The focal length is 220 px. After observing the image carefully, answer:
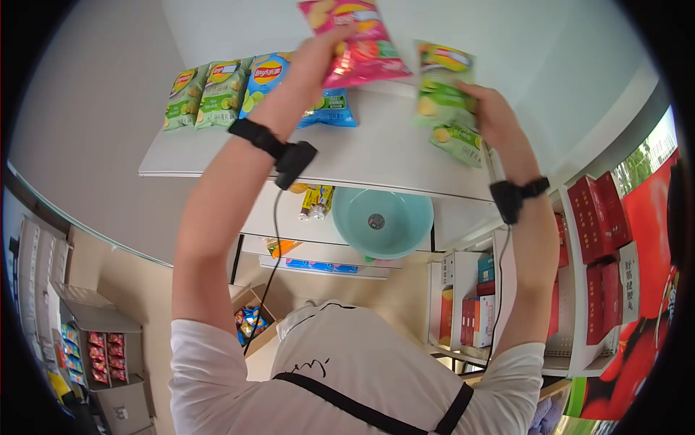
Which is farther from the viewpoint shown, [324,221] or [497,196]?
[324,221]

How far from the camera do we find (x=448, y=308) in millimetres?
1271

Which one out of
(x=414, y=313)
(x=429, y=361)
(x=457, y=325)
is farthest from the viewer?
(x=414, y=313)

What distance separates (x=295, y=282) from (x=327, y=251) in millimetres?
502

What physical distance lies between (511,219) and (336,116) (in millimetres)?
367

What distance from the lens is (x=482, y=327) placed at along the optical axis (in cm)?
83.8

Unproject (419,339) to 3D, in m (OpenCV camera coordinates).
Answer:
(0.531, 0.894, 1.369)

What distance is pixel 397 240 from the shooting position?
0.784m

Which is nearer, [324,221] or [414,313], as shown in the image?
[324,221]

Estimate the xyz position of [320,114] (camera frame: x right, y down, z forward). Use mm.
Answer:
(-51, -201, 413)

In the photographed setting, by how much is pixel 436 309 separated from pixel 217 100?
1634 mm

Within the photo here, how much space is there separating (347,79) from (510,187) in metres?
0.290

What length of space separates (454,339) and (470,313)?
0.175m

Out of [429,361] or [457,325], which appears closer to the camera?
[429,361]

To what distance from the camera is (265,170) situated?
261 millimetres

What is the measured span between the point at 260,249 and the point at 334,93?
0.976 metres

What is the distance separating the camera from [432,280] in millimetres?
1456

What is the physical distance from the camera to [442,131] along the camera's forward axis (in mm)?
415

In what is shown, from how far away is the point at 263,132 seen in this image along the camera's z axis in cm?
24.2

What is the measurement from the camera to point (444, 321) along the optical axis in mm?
1289

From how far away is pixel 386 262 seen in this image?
44.67 inches

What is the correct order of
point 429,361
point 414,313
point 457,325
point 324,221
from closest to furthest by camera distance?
point 429,361
point 324,221
point 457,325
point 414,313

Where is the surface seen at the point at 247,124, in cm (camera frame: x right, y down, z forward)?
(-12.0, -11.1, 23.8)
